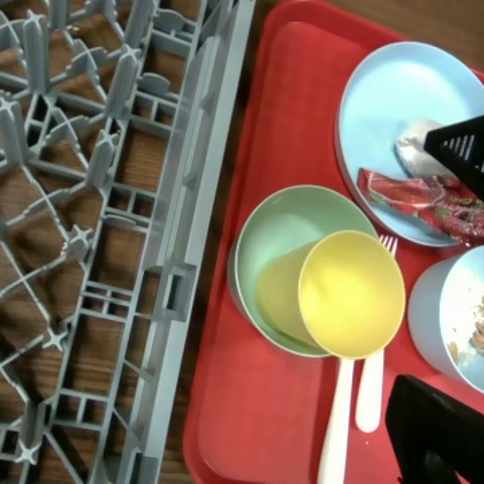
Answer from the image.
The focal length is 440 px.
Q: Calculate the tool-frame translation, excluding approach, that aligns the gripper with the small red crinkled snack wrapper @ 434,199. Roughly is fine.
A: Aligning the claw with the small red crinkled snack wrapper @ 434,199 in gripper coordinates takes 21 centimeters right and 6 centimeters down.
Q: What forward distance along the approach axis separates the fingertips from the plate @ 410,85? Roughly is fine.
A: The approach depth from the fingertips to the plate @ 410,85 is about 36 centimeters.
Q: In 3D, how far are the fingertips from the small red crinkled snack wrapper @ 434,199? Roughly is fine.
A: Straight-line range from the fingertips to the small red crinkled snack wrapper @ 434,199: 35 centimeters.
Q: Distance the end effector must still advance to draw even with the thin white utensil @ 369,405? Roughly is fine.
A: The fingertips would draw even with the thin white utensil @ 369,405 after a forward move of 18 centimeters.
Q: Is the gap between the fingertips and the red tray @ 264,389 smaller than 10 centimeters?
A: No
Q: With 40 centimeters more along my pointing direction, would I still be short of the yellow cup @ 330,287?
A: No
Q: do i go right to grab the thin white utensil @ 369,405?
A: Yes
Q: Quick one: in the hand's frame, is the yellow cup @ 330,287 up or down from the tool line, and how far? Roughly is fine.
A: The up/down offset of the yellow cup @ 330,287 from the tool axis, in the end effector's frame, is 10 centimeters down.
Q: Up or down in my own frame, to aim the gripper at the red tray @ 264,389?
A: For pointing at the red tray @ 264,389, the required vertical shift in the gripper's own frame is down.
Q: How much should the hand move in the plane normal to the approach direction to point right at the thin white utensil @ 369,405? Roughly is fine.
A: To line the gripper up with the thin white utensil @ 369,405 in its own frame, it should move 15 centimeters right and 20 centimeters down.
